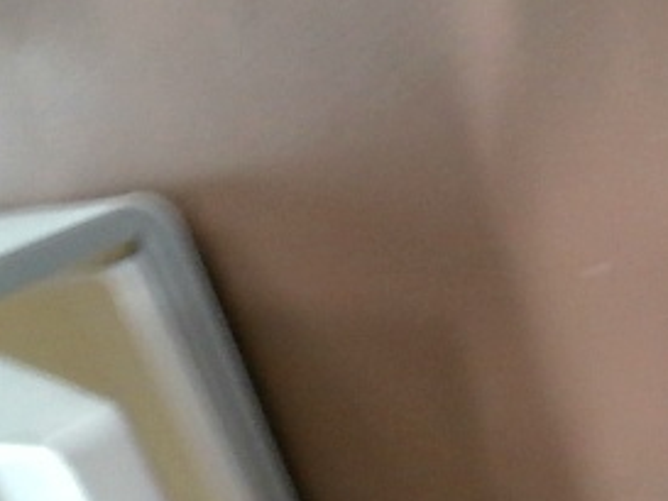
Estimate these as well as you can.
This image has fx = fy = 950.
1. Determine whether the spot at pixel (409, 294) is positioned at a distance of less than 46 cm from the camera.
Yes.
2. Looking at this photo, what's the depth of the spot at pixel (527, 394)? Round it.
About 22 cm.
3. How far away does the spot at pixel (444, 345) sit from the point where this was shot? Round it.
About 24 cm.
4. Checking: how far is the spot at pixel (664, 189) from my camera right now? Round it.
About 16 cm.
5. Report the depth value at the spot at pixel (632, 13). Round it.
About 15 cm.
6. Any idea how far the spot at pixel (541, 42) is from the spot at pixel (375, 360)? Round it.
About 12 cm.
